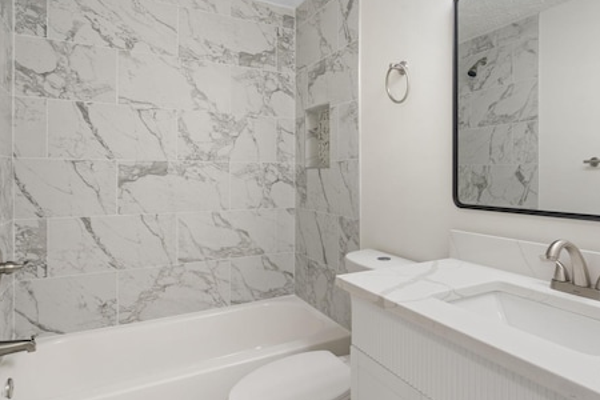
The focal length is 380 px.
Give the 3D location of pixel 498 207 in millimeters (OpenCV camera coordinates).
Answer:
(685, 25, 1237)

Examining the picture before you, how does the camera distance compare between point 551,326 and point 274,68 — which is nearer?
point 551,326

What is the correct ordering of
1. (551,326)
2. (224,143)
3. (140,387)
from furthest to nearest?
(224,143) > (140,387) > (551,326)

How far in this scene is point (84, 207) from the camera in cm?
229

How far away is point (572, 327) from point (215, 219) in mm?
2073

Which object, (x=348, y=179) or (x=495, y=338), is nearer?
(x=495, y=338)

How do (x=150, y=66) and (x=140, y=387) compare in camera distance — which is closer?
(x=140, y=387)

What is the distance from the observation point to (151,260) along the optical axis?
2.43 meters

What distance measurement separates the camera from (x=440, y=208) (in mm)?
1503

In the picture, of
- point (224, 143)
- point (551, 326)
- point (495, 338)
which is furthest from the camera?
point (224, 143)

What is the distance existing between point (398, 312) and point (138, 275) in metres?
1.92

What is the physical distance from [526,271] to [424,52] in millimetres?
962

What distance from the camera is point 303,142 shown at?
262 cm

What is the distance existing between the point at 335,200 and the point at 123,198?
1231 mm

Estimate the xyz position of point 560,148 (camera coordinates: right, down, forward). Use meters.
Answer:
(0.78, -0.15, 1.03)

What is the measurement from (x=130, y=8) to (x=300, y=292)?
206 cm

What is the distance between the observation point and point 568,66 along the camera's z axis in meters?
0.99

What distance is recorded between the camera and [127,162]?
236cm

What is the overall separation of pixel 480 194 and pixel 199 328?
1.89 m

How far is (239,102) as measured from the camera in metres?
2.57

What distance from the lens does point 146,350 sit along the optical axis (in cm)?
236

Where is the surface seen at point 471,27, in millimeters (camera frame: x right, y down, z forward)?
(630, -635, 1295)

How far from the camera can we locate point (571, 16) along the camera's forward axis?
0.99 metres
